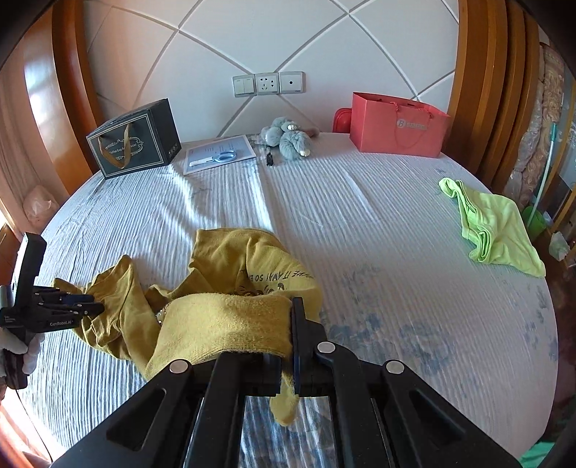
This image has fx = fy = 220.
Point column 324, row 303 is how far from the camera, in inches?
approximately 10.8 in

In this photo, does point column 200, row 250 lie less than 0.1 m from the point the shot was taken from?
no

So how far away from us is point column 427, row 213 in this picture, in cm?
approximately 38.3 cm

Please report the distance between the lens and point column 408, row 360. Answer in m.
approximately 0.209 m

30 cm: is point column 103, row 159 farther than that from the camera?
yes

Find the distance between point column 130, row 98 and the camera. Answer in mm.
approximately 644 mm

